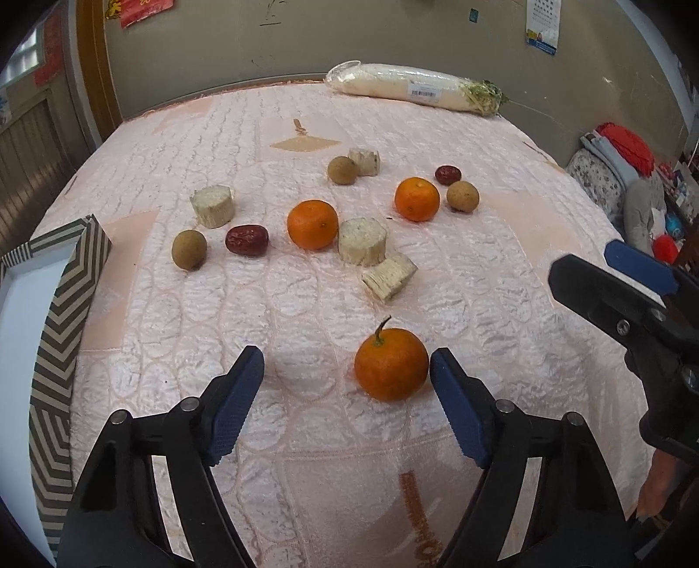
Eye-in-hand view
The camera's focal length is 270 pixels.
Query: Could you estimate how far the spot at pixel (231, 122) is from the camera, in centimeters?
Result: roughly 30.0 centimeters
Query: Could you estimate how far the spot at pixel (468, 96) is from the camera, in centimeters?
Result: roughly 34.8 centimeters
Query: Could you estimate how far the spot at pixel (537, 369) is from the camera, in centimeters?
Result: roughly 12.7 centimeters
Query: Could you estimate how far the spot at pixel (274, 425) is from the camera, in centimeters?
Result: roughly 10.8 centimeters
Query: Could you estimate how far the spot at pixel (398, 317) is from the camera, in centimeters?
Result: roughly 14.5 centimeters
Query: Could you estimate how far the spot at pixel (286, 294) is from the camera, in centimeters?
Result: roughly 15.0 centimeters
